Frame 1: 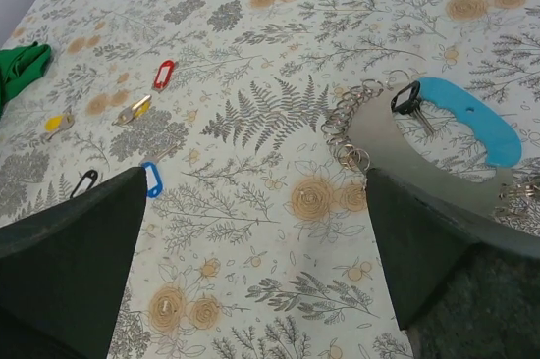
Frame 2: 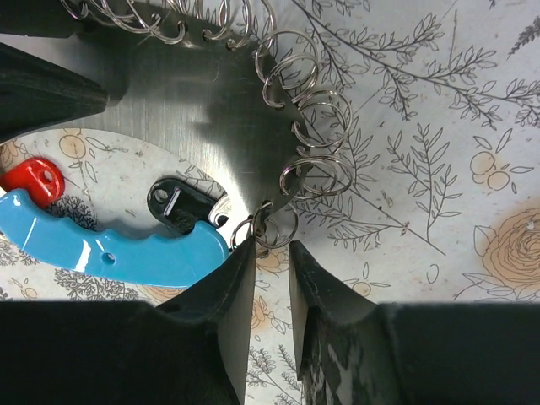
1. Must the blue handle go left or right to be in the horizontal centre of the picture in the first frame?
left
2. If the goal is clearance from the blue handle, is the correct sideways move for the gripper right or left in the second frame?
right
